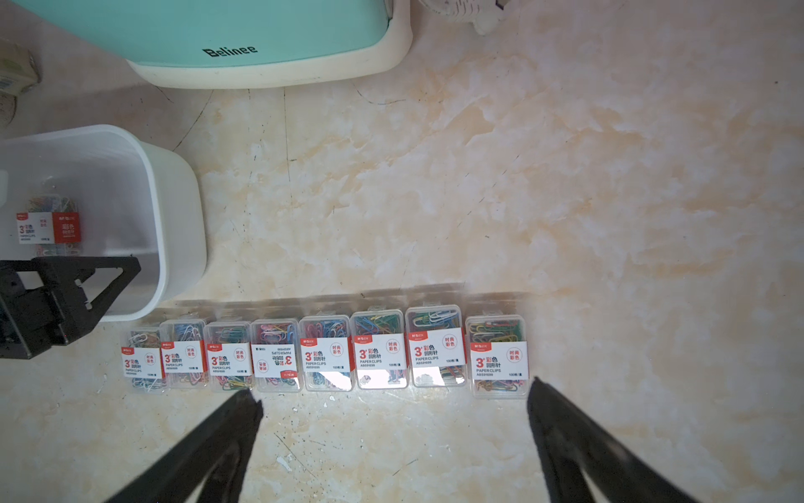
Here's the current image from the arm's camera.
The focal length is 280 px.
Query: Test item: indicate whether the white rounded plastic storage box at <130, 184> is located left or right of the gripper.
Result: Left, that's it.
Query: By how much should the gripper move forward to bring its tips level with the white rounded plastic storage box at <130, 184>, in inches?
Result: 9.8 in or so.
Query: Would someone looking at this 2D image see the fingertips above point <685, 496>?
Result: Yes.
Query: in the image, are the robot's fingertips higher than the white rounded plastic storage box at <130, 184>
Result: No.
